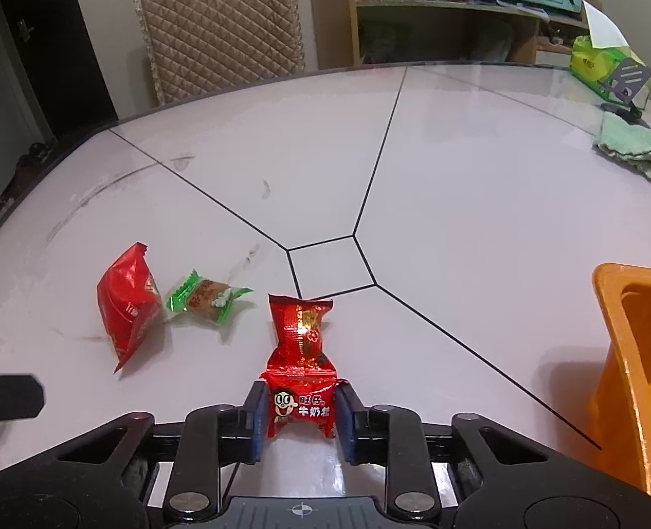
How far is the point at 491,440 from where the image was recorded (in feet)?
0.253

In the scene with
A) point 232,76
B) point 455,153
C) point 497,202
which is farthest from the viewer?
point 232,76

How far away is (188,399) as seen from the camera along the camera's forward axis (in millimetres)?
179

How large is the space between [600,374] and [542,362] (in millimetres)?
40

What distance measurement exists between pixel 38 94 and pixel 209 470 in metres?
3.215

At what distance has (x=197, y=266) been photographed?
0.805ft

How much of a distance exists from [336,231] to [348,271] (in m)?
0.037

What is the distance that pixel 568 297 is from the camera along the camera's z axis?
207 mm

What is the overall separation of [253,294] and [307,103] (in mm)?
284

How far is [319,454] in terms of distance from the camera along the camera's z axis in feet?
0.516

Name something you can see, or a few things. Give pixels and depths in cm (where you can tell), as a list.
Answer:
- small red milk-candy packet (301,340): 17.7 cm
- green-wrapped candy (205,297): 20.5 cm
- orange basket (632,349): 10.7 cm
- quilted chair (220,24): 87.2 cm
- white table (482,232): 25.0 cm
- green cloth (641,157)

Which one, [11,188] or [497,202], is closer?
[497,202]

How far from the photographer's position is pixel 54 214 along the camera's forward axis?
32.0cm

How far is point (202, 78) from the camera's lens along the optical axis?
955 mm

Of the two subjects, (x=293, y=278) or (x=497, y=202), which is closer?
(x=293, y=278)

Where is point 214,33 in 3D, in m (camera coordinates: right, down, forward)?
(-0.289, -0.638, 0.883)

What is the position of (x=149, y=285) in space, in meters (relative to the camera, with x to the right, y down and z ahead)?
(-0.100, 0.010, 0.203)

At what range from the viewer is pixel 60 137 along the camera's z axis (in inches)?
93.32
